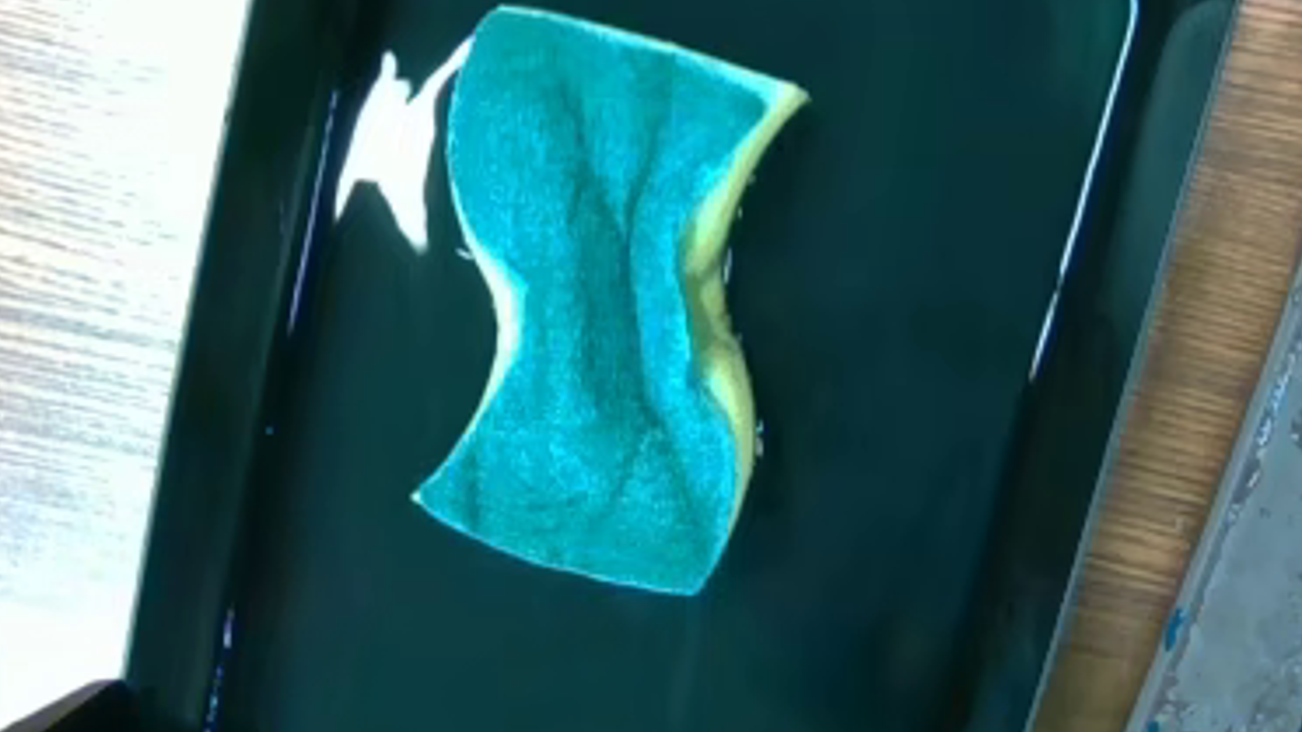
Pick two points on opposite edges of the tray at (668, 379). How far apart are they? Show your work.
Actual span ≈ 19.2 cm
Edge pixels: (198, 284), (1104, 468)
Apparent span = √((1104 - 198)² + (468 - 284)²) = 924 px
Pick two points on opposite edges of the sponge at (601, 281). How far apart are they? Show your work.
Actual span ≈ 11.1 cm
Edge pixels: (562, 568), (636, 37)
Apparent span = √((636 - 562)² + (568 - 37)²) = 536 px
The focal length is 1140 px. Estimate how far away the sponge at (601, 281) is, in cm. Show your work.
Depth = focal length · actual span / apparent span = 1140 · 11.1 / 536 = 23.6 cm
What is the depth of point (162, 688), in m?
0.256
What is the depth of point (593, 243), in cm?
23.3
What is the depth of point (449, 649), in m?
0.275
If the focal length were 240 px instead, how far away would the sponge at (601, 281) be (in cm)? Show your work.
Depth = focal length · actual span / apparent span = 240 · 11.1 / 536 = 5.0 cm
